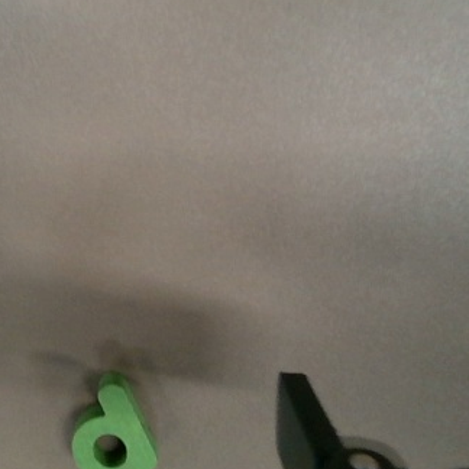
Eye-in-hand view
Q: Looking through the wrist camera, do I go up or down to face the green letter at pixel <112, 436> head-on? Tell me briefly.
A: Should be down.
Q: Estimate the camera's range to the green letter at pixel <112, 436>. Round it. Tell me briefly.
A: The green letter at pixel <112, 436> sits about 18 cm away.
